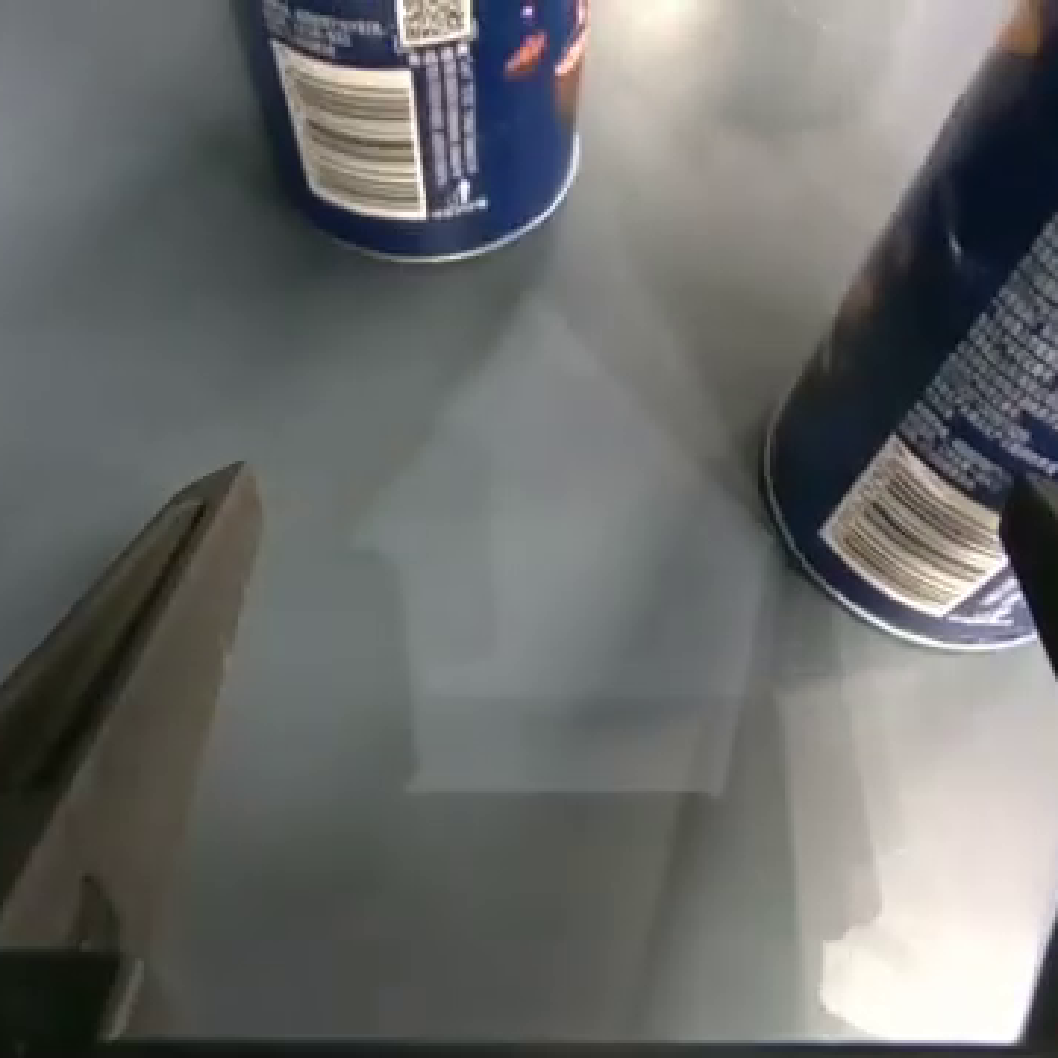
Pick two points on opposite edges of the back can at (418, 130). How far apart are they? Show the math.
Actual size ≈ 5.7 cm
Edges: (271, 130), (577, 130)
Size in the image = 577 − 271 = 306 px
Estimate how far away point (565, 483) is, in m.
0.173
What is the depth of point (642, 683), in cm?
15.8
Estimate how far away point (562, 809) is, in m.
0.148
